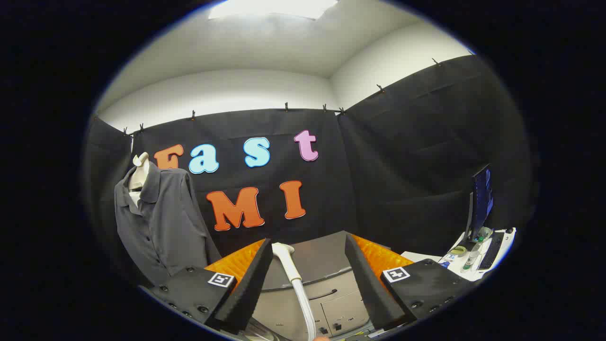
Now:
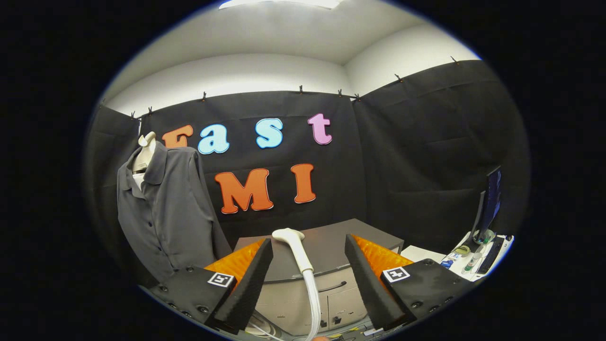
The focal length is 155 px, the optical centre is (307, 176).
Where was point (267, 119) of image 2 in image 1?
[254, 138]
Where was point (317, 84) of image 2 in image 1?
[303, 100]
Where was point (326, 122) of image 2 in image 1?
[312, 138]
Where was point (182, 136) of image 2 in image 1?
[174, 155]
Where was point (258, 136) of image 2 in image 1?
[246, 155]
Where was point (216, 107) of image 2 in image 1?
[205, 126]
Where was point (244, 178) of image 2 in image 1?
[235, 196]
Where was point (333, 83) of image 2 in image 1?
[318, 98]
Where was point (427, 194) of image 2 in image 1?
[416, 201]
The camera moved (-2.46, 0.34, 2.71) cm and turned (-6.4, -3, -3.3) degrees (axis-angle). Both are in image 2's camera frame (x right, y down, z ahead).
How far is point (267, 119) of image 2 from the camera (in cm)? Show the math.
Same point in image 1: (254, 138)
Lens distortion: too large to triangulate
Depth ≈ 103.2 cm
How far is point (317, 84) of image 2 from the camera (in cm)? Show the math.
Same point in image 1: (303, 100)
Lens distortion: too large to triangulate
Depth ≈ 137.0 cm
